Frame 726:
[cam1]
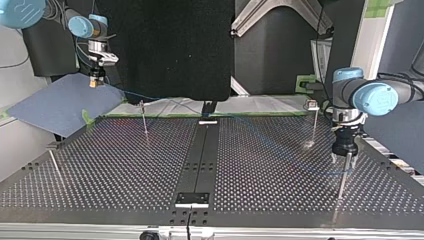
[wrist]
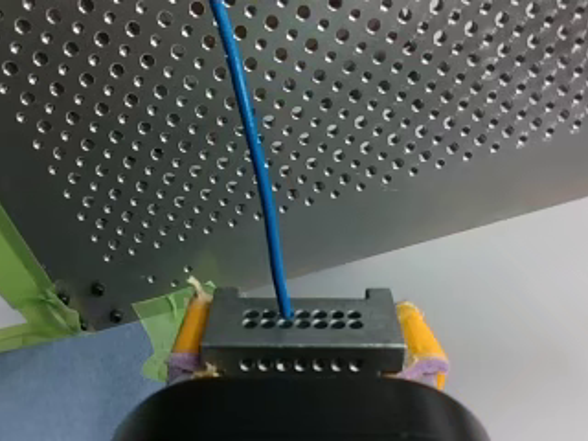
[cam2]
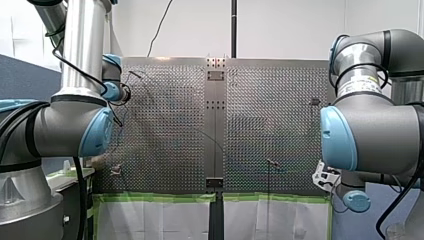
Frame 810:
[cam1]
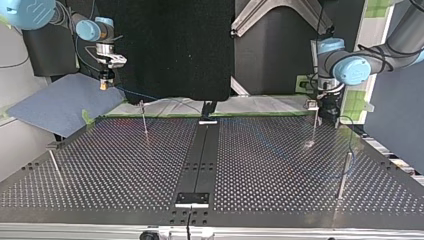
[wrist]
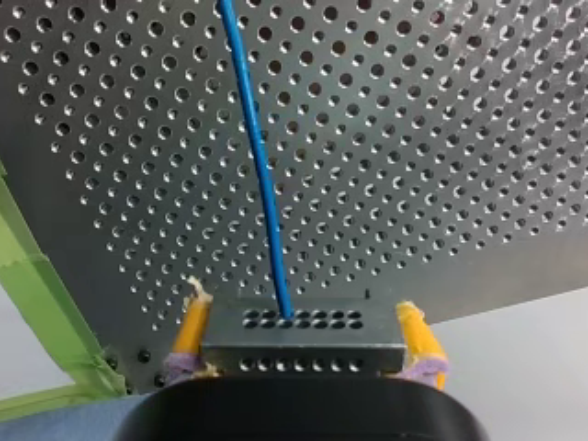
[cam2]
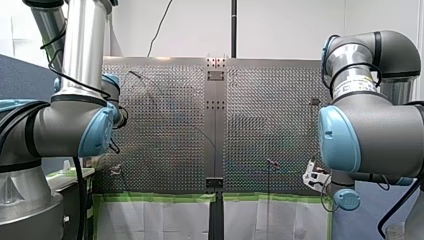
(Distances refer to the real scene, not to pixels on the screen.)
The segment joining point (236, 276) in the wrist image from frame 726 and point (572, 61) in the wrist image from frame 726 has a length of 28.8 cm.
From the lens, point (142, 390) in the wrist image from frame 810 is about 47.6 cm away.
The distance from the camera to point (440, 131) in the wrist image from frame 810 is 36.9 cm.
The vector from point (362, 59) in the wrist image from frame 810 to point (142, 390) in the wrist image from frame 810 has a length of 32.9 cm.
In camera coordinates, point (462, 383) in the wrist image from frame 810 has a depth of 49.3 cm.
